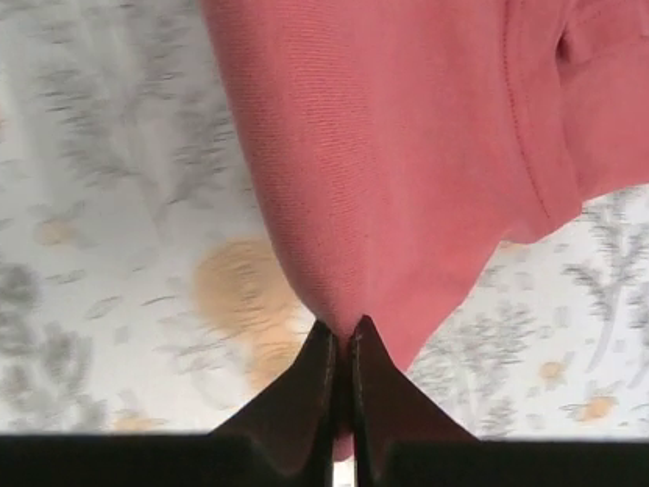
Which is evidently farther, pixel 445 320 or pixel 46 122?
pixel 445 320

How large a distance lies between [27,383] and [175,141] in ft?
0.367

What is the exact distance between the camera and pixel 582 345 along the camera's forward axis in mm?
308

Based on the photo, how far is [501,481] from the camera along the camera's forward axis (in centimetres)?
3.2

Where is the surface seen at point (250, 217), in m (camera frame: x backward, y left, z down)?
(-0.249, 0.030, -0.010)

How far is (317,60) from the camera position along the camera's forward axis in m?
0.124

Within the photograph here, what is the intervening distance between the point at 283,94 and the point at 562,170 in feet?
0.573

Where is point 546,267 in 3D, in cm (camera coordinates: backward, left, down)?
(-29.1, -10.7, 1.2)

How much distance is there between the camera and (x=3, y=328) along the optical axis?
237 millimetres

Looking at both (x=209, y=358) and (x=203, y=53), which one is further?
(x=209, y=358)

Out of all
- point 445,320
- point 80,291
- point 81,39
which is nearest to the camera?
point 81,39

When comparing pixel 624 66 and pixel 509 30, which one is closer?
pixel 509 30

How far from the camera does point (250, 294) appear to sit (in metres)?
0.258

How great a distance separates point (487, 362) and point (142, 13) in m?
0.215

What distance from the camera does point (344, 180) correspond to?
5.11 inches

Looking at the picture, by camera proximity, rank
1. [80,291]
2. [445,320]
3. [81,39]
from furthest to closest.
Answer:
[445,320] → [80,291] → [81,39]

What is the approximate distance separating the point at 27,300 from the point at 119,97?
84mm

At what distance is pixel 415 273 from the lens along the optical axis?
0.771 ft

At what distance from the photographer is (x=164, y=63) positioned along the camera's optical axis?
0.227m

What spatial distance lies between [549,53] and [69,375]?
232 millimetres

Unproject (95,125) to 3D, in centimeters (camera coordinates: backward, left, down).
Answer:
(-22.6, 8.3, -4.3)

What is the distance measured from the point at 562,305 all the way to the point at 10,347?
0.246 meters

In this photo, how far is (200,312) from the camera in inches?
10.01
